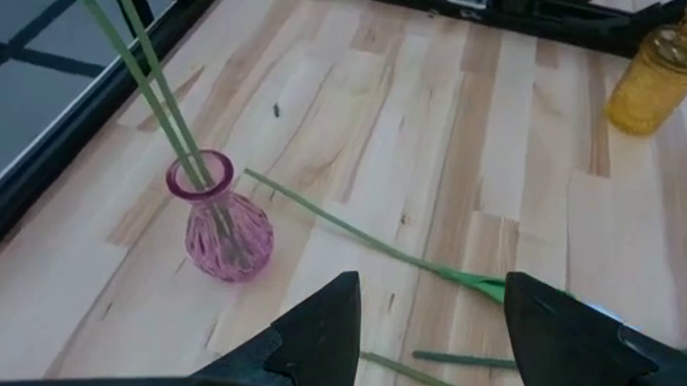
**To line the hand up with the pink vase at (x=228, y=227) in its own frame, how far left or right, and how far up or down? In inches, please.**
4.7 inches to the left; 1.7 inches down.

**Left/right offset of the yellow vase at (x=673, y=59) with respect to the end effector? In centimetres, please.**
25.1 centimetres to the right.

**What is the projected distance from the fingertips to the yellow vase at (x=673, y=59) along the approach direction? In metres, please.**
0.327 metres.

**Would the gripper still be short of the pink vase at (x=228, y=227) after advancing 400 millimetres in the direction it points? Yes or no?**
No.

